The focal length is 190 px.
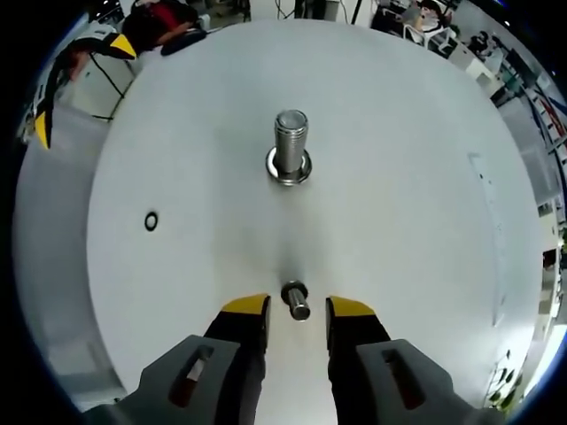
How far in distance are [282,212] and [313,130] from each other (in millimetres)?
89

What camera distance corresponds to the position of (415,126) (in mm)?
186

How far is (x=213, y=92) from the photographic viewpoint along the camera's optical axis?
0.185 m

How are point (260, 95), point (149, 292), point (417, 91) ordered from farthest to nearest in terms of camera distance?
point (417, 91)
point (260, 95)
point (149, 292)

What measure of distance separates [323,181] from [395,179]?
76mm

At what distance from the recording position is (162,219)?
14.7cm

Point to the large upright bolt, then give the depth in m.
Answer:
(291, 147), 0.111 m

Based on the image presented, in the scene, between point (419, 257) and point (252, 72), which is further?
point (252, 72)

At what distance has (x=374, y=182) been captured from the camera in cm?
16.2

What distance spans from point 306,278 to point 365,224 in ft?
0.222

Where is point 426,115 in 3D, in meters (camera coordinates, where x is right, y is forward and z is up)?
(0.202, 0.195, 0.151)

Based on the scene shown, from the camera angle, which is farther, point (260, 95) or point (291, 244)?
point (260, 95)

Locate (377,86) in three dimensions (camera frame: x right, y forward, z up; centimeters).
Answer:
(12.5, 20.1, 18.7)

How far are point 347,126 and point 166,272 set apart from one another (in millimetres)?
228

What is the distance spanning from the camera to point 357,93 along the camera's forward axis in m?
0.192

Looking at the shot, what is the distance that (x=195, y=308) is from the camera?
0.130 metres

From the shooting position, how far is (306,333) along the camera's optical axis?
130 mm

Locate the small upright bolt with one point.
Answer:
[296,298]

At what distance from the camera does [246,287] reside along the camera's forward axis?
0.451 ft
